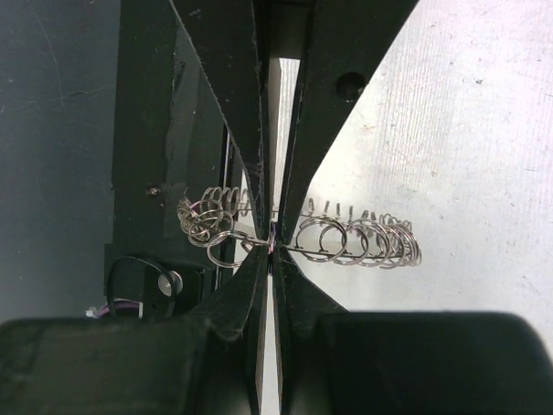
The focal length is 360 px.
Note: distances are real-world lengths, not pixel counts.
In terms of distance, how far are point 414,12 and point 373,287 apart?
0.896 ft

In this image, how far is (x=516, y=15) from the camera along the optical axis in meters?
0.325

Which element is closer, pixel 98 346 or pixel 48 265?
pixel 98 346

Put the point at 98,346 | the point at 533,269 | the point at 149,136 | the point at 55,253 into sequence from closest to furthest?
the point at 98,346
the point at 533,269
the point at 149,136
the point at 55,253

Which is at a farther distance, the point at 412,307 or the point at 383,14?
the point at 412,307

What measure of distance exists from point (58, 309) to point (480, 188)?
510mm

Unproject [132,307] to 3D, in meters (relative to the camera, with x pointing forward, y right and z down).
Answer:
(0.431, -0.173, 0.121)

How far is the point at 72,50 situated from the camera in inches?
16.43

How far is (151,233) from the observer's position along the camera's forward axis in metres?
0.416

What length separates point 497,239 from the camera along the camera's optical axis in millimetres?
344

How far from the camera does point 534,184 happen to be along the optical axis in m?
0.334

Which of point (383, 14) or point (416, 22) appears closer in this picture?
point (383, 14)

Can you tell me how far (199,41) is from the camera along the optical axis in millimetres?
88

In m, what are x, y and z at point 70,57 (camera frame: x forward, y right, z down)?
(0.419, -0.241, -0.176)

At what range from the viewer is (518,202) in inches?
13.31

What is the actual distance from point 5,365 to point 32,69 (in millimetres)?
516

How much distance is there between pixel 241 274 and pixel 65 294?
1.430ft

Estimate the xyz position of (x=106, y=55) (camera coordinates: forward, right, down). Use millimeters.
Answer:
(409, -195, -174)

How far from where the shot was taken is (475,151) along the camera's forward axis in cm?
34.2

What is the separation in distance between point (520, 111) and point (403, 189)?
0.126 meters

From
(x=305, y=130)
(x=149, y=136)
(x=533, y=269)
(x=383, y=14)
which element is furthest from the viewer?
(x=149, y=136)

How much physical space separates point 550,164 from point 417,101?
0.135 meters

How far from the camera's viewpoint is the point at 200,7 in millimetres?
80
